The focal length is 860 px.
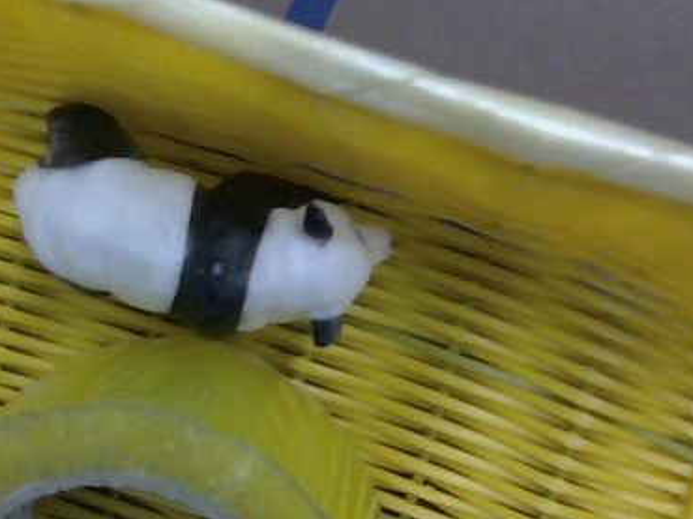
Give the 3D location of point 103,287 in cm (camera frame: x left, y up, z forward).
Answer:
(5.1, -0.6, 18.0)

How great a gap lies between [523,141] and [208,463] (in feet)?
0.28

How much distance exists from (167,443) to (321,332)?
3.9 cm

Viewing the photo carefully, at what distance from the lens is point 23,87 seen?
0.671ft

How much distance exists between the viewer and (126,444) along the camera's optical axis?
0.17 metres

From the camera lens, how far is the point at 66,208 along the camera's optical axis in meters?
0.18

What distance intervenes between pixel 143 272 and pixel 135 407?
0.089 feet

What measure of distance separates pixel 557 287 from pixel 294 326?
6.5 cm

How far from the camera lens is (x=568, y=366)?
215 millimetres

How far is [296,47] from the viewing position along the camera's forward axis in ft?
0.48

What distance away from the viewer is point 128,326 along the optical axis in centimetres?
22.2

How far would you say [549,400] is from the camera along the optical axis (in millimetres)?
217

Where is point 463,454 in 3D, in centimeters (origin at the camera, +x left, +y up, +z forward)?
(-2.9, -4.9, 22.0)

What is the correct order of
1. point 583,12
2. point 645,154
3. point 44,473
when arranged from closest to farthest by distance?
point 645,154 < point 44,473 < point 583,12

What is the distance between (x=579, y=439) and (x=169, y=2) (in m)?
0.14

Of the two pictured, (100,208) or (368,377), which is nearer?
(100,208)

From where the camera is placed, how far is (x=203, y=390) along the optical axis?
0.598 ft

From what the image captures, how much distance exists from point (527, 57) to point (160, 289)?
10.8 centimetres

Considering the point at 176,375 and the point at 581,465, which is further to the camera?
the point at 581,465

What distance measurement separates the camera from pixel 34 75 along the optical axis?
19.7cm

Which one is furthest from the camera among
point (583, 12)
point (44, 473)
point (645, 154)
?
point (583, 12)

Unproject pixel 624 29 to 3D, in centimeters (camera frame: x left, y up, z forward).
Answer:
(-6.8, 5.6, 21.4)
